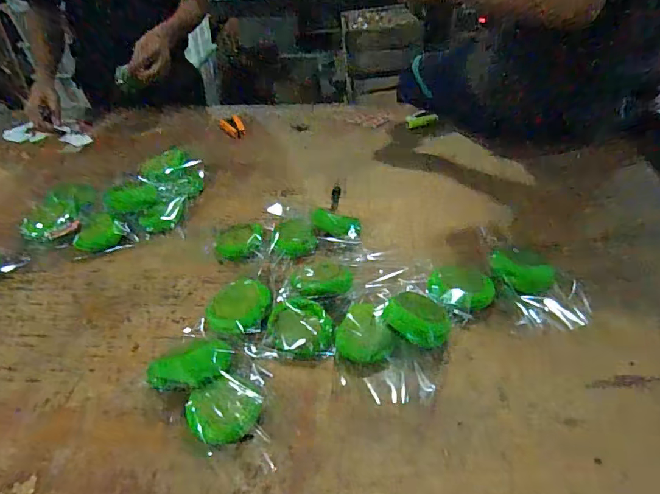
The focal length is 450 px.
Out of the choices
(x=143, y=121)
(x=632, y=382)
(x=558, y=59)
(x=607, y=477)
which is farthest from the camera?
(x=143, y=121)

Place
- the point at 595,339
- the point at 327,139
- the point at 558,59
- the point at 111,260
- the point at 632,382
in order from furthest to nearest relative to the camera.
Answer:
the point at 327,139 > the point at 558,59 > the point at 111,260 > the point at 595,339 > the point at 632,382

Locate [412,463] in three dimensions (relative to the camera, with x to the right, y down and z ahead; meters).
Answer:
(0.081, 0.214, 0.447)

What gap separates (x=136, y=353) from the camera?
22.91 inches

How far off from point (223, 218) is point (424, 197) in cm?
36.2

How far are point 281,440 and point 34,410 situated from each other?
0.297 metres

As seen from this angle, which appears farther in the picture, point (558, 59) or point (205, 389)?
point (558, 59)

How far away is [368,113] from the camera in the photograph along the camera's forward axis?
1.174m

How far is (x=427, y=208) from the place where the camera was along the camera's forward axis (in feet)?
2.619

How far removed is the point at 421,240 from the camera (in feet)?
2.431

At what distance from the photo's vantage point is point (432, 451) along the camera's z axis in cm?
45.5

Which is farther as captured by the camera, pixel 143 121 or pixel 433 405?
pixel 143 121

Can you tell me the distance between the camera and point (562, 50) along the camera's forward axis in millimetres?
871

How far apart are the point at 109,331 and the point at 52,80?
883mm

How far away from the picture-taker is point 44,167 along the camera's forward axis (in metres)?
1.099

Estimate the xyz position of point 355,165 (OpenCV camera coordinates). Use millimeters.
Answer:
(53, -168, 938)

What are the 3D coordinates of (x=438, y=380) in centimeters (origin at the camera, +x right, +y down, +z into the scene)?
(12.2, 15.0, 51.1)

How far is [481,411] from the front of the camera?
486mm

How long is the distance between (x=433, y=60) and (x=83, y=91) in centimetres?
95.9

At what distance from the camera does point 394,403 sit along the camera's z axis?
497 millimetres

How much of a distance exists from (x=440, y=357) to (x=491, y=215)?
0.329 meters

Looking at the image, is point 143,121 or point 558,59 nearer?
point 558,59

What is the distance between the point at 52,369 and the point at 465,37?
39.27 inches
